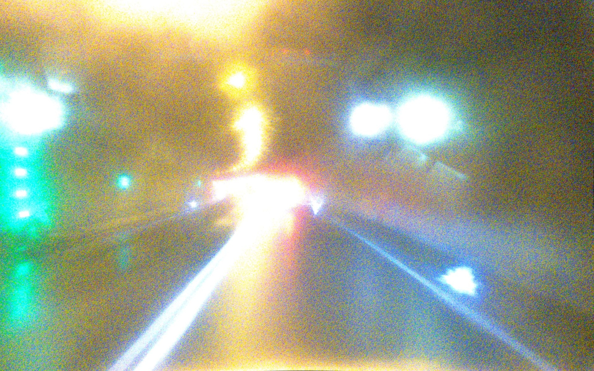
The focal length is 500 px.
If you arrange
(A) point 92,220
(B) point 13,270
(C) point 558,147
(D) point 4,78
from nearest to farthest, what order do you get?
1. (C) point 558,147
2. (B) point 13,270
3. (D) point 4,78
4. (A) point 92,220

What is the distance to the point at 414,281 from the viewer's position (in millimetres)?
8309

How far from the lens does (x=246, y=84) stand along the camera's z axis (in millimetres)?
18200

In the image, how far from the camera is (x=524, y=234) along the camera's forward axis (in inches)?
323

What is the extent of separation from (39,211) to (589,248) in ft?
41.0

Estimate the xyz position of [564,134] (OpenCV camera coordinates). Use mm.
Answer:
(3765, -647, 7153)

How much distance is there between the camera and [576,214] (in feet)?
22.3

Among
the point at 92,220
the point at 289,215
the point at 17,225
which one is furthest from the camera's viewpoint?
the point at 289,215

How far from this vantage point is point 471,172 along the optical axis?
10473 mm

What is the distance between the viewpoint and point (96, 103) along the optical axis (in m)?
16.5

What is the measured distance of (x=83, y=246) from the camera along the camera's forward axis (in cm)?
1181

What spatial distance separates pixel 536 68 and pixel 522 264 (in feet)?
9.61

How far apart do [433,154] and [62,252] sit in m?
9.25

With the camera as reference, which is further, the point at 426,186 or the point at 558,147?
the point at 426,186

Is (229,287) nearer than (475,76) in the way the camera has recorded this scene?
Yes

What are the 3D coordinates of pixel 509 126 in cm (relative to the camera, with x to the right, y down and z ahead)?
(369, -95, 888)

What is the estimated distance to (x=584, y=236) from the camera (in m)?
6.47

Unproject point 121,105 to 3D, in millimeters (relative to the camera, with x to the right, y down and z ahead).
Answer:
(-6745, -2741, 18715)

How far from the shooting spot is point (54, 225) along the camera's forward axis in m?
13.6

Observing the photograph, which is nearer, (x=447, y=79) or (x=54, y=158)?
(x=447, y=79)

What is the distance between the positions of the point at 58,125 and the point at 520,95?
1142 cm

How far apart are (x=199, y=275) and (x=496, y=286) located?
4.38 meters

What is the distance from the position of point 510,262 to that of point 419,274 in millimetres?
1515
